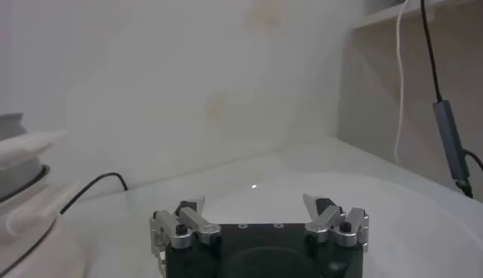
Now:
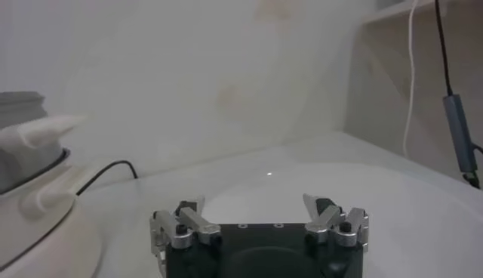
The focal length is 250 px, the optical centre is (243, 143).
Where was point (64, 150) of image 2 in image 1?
[44, 167]
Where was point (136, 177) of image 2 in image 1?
[126, 189]
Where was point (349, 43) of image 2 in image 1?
[338, 49]
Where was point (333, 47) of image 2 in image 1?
[323, 54]
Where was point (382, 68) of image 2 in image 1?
[372, 73]
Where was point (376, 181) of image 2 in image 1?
[367, 191]
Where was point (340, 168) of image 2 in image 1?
[331, 177]
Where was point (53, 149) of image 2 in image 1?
[30, 167]
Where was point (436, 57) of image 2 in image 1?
[425, 62]
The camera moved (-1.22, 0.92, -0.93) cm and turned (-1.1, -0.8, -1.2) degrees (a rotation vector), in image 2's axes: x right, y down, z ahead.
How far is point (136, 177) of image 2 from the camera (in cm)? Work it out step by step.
In image 1: (126, 189)
Lens distortion: small
Without the rotation = (126, 189) rotated by (1.1, 0.8, 1.2) degrees = (130, 181)
Disparity in x = 130 − 136 = -6 px, too small to triangulate
Depth by eye ≈ 59.7 cm
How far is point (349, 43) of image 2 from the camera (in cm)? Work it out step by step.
In image 1: (338, 49)
Lens distortion: small
Without the rotation = (338, 49) rotated by (1.1, 0.8, 1.2) degrees = (345, 45)
Disparity in x = 345 − 349 = -4 px, too small to triangulate
Depth by eye ≈ 60.0 cm
